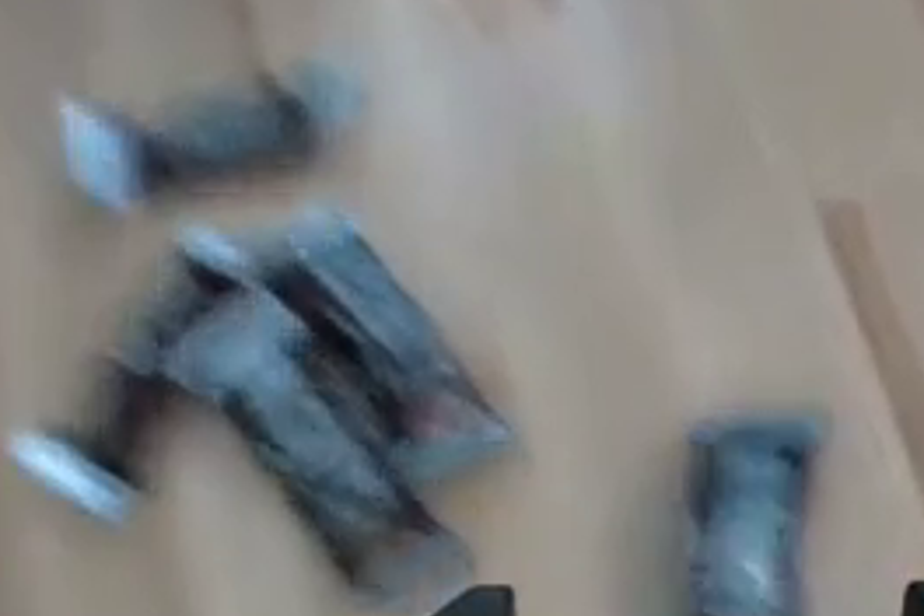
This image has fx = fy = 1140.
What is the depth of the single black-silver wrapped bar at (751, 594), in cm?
25.4
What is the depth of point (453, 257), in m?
0.299
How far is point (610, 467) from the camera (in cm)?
28.0
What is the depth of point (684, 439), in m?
0.279
